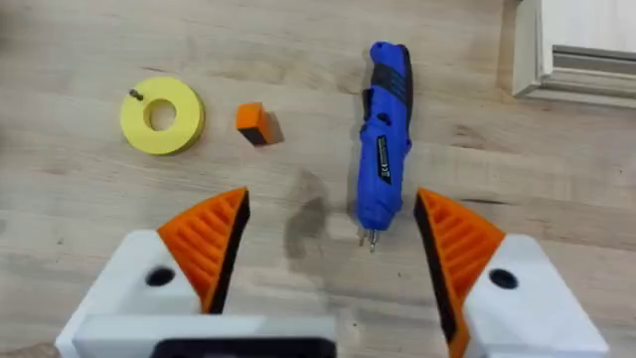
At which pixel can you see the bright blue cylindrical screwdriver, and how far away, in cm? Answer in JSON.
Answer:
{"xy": [383, 149], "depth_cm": 37.5}

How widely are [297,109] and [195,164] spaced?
0.134 m

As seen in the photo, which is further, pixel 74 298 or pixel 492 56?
pixel 492 56

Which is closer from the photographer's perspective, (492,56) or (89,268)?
(89,268)

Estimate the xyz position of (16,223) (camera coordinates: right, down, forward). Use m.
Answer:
(-0.343, 0.056, 0.407)

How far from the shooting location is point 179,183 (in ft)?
1.359

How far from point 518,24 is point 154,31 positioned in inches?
17.16

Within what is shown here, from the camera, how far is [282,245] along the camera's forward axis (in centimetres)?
40.7

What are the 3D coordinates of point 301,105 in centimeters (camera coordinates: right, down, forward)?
(-2.4, -7.9, 42.7)

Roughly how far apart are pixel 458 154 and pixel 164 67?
0.360 meters

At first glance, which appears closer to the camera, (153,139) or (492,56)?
(153,139)

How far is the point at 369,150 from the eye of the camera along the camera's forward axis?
1.257 feet

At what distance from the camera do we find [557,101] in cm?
42.9

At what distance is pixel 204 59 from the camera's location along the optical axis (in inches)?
17.02

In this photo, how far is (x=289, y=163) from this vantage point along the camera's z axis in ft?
1.372

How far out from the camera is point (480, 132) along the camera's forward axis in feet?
1.391

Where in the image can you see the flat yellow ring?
[162,113]

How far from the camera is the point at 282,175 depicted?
0.416m

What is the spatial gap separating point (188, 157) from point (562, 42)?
422 millimetres
